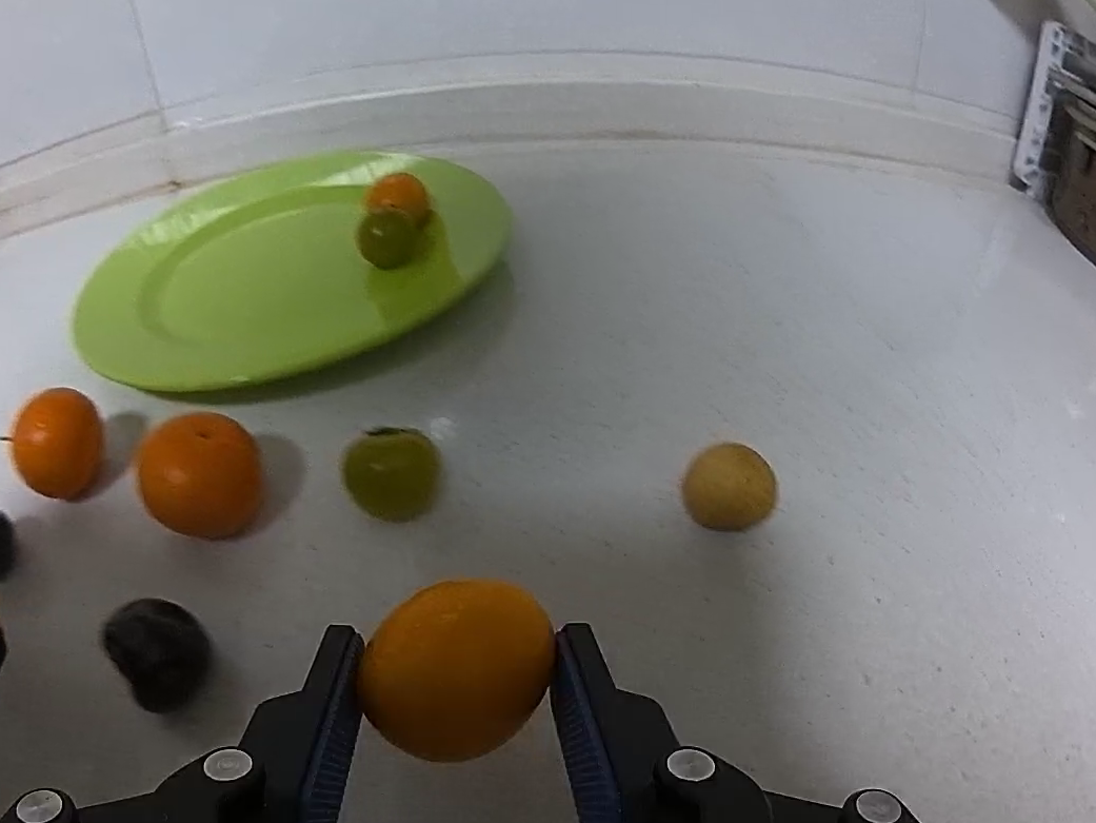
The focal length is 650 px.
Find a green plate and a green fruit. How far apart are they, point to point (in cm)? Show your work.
Green plate: pixel (251, 282), depth ≈ 29.6 cm
Green fruit: pixel (392, 472), depth ≈ 18.1 cm
Gap across the image ≈ 12.3 cm
Depth gap = 29.6 − 18.1 = 11.5 cm
Total distance = √(gap across the image² + depth gap²) = √(12.3² + 11.5²) = 16.8 cm
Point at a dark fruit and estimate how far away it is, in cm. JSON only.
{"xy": [158, 644], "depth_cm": 14.5}
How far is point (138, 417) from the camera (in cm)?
24.1
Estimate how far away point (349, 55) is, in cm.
37.3
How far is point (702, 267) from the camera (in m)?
0.281
